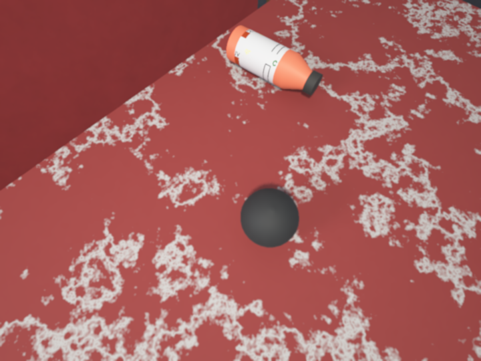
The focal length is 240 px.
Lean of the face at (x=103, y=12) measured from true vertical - 0°
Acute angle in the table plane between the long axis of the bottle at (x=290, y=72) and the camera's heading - 53°
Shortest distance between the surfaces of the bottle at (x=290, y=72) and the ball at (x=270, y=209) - 6.1 inches
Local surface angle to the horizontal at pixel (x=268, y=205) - 11°
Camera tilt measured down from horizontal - 68°
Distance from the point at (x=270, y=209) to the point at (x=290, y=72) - 7.8 inches
